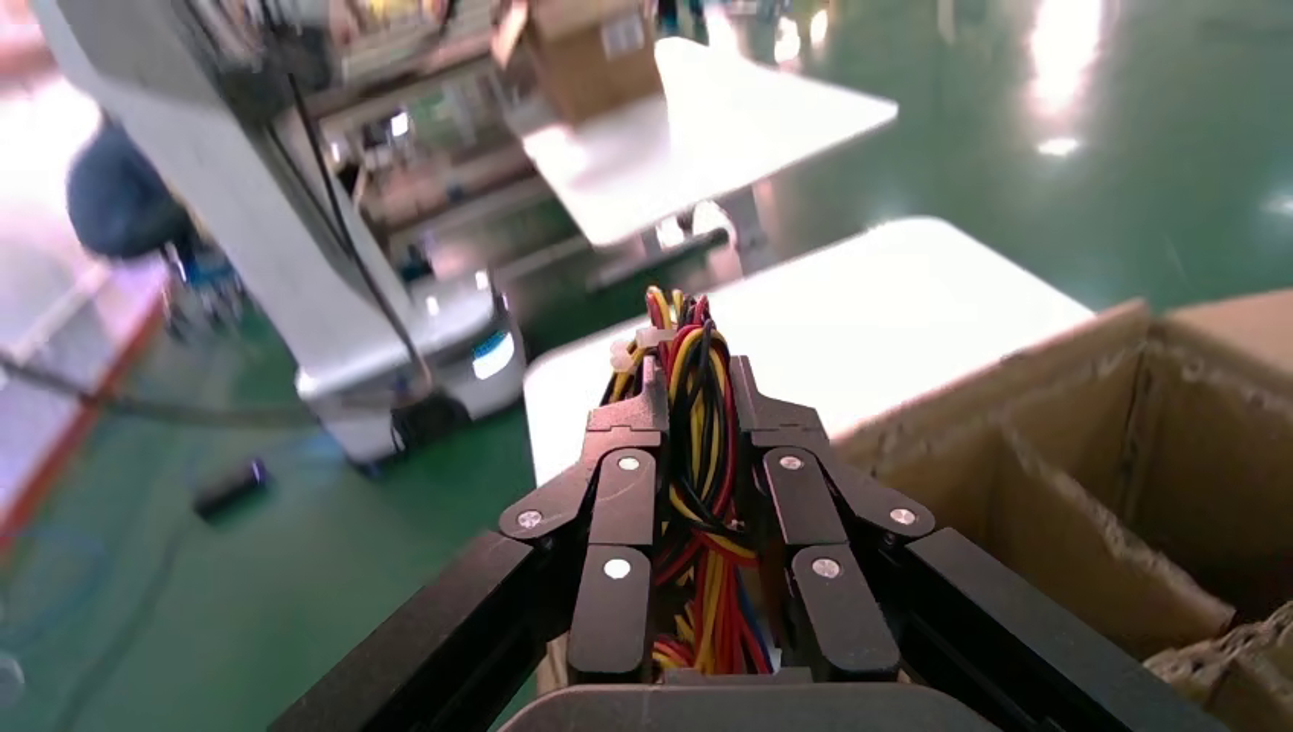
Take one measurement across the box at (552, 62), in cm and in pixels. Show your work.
Real size ≈ 38.3 cm
Edge pixels: (496, 62), (654, 62)
Apparent size = 654 - 496 = 158 px
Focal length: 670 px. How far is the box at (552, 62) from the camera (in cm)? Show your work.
Distance = focal length * real size / apparent size = 670 * 38.3 / 158 = 162.4 cm
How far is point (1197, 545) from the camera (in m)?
0.27
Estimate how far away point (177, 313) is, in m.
3.49
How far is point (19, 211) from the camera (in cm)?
322.4
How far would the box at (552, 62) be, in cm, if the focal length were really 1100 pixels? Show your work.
Distance = focal length * real size / apparent size = 1100 * 38.3 / 158 = 266.6 cm
